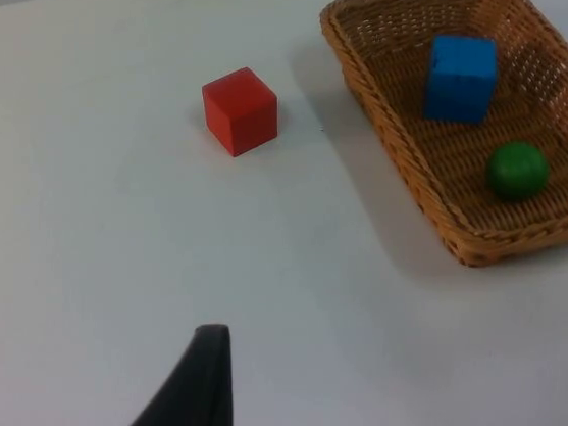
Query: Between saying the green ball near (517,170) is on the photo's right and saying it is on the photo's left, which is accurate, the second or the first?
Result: the first
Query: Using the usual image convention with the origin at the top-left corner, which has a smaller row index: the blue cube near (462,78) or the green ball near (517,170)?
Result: the blue cube
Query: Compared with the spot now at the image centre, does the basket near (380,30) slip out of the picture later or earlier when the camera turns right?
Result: later
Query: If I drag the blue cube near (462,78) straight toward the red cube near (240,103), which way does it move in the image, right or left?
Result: left
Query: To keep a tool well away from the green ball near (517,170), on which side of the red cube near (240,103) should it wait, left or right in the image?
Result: left
